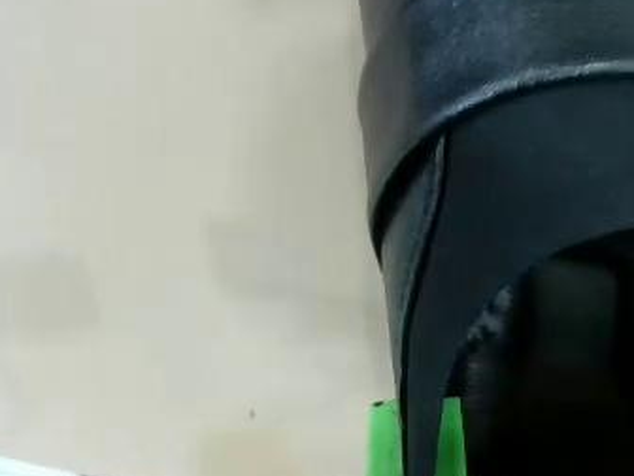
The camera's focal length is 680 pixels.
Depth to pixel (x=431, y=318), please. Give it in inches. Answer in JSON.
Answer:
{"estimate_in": 3.4}
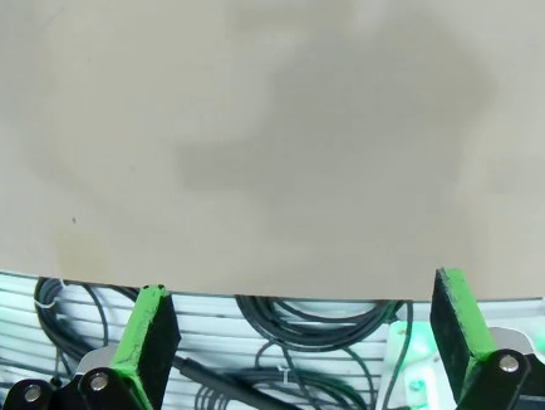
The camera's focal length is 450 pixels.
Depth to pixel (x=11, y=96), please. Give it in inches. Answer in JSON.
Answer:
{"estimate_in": 9.8}
